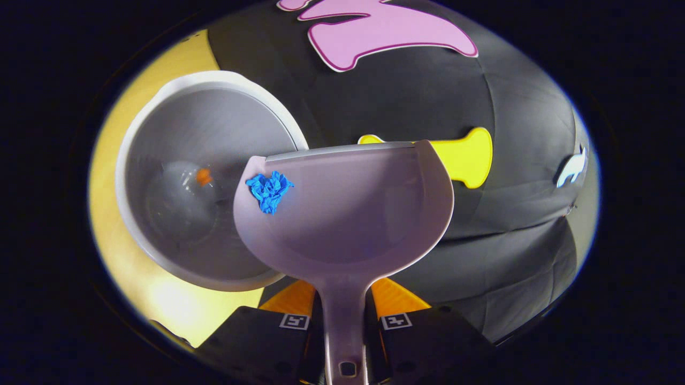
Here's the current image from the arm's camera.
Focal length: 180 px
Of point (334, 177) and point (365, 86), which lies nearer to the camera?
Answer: point (334, 177)
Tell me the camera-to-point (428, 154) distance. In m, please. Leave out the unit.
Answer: 0.159
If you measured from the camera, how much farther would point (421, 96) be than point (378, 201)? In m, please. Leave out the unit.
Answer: 0.078
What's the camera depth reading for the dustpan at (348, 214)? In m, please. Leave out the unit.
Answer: 0.161
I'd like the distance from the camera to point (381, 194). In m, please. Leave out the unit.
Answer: 0.163
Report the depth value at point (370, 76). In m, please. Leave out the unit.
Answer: 0.233
